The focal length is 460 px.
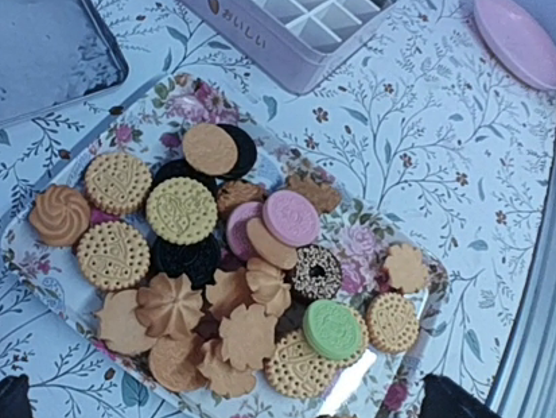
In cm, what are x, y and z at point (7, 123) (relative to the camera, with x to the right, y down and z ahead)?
(-19.7, -6.1, 29.1)

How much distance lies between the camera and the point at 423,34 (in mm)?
545

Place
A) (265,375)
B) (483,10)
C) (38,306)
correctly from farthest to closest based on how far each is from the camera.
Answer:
(483,10) > (265,375) > (38,306)

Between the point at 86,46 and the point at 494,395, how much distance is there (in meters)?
0.474

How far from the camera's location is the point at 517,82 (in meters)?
0.597

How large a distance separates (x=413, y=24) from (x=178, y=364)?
49.6cm

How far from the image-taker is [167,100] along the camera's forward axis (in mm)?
357

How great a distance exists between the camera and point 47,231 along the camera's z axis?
0.264 m

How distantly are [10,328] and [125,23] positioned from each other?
280 millimetres

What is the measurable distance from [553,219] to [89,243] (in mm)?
511

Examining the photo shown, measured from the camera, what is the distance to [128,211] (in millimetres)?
298

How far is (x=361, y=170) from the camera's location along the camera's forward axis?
40.6 centimetres

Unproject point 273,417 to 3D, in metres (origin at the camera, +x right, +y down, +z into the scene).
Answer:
(0.000, 0.140, 0.288)

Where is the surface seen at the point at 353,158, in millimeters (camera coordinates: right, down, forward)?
(68, -45, 409)

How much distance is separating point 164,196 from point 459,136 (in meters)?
0.341

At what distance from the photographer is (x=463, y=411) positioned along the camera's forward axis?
0.265 ft

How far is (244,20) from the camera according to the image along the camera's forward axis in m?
0.384

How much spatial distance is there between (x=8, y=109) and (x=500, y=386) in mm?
479

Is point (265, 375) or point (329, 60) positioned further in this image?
point (329, 60)

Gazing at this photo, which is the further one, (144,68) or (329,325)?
(144,68)

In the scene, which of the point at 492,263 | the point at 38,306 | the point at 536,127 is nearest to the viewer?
the point at 38,306

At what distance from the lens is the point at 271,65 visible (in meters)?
0.402

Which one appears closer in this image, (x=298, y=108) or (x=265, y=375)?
(x=265, y=375)
